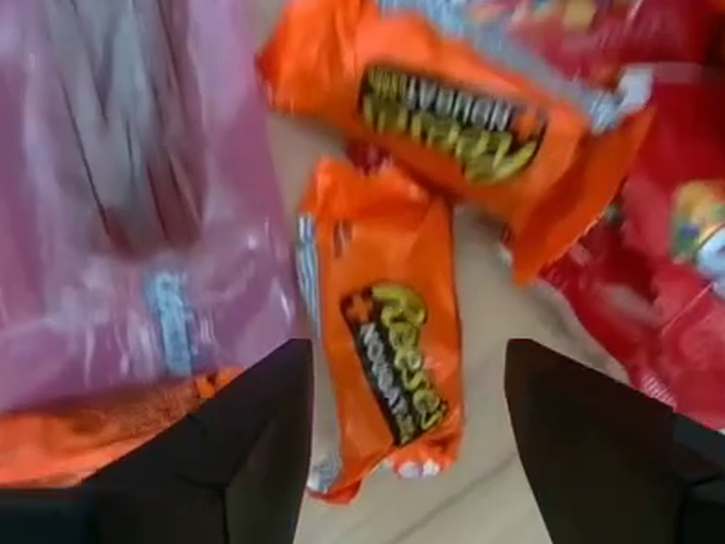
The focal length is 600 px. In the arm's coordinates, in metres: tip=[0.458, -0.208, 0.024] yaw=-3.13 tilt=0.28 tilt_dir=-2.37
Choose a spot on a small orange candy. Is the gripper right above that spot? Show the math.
Small orange candy: at (385, 341)
Spot straight below the gripper: (398, 356)
Offset right in the image ≈ -0.002 m
Offset up in the image ≈ 0.003 m
Image right, in the arm's axes = (cos(yaw), sin(yaw)) = (cos(-3.13), sin(-3.13)) = (-1.000, -0.012)
Image up, in the arm's axes = (-sin(yaw), cos(yaw)) = (0.012, -1.000)
Move = offset right * image right + offset up * image up = -0.002 * (-1.000, -0.012) + 0.003 * (0.012, -1.000) = (0.002, -0.003) m
New position = tip + move = (0.458, -0.208) + (0.002, -0.003) = (0.460, -0.211) m
Distance to move = sqrt(0.002^2 + (-0.003)^2) = 0.004 m
Lined up (within 0.02 m)? 0.004 < 0.02, so yes
